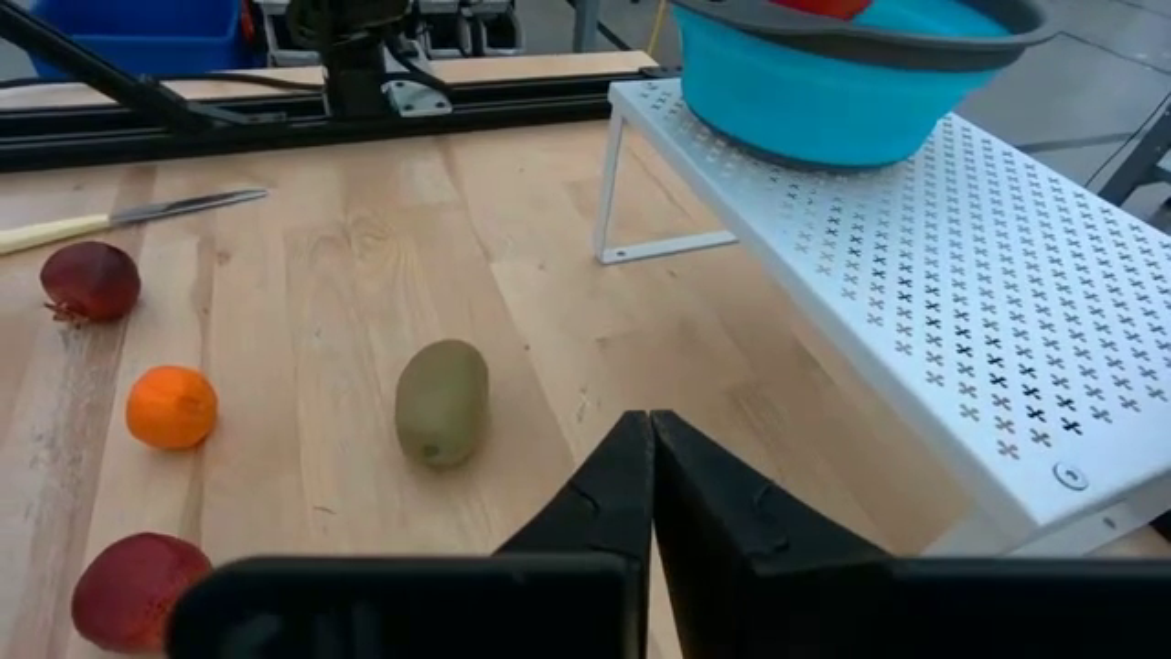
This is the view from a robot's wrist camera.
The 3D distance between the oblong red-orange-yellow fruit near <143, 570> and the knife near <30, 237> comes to 32 centimeters.
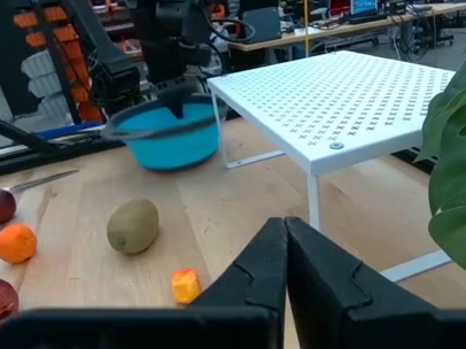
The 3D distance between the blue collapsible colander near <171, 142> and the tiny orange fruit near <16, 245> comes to 24 centimeters.
